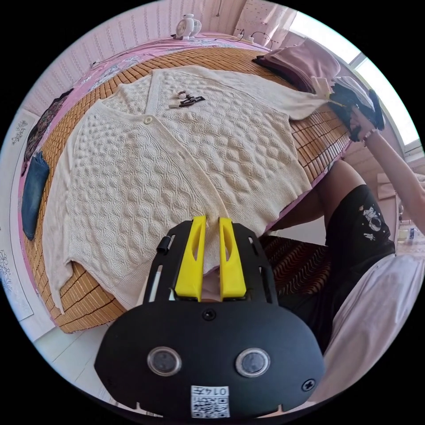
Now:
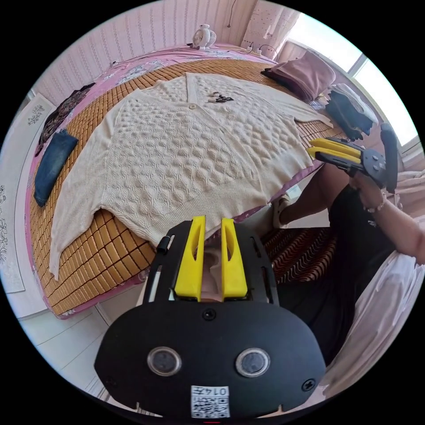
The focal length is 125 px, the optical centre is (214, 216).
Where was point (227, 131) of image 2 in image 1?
[189, 156]
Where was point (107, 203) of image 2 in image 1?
[75, 257]
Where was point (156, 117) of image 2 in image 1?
[108, 142]
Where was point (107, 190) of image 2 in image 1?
[72, 241]
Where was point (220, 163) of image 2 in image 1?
[177, 211]
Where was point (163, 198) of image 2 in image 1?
[120, 259]
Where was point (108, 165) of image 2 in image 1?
[70, 211]
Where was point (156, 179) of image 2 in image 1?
[109, 234]
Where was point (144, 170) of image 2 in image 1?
[98, 222]
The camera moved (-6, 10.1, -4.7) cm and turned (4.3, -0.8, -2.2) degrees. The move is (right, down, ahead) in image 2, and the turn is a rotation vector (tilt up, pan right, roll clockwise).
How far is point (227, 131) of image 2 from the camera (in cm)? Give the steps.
Match in image 1: (189, 156)
Lens distortion: too large to triangulate
Estimated depth ≈ 23.1 cm
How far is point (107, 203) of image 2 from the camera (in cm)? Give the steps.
Match in image 1: (75, 257)
Lens distortion: too large to triangulate
Estimated depth ≈ 17.8 cm
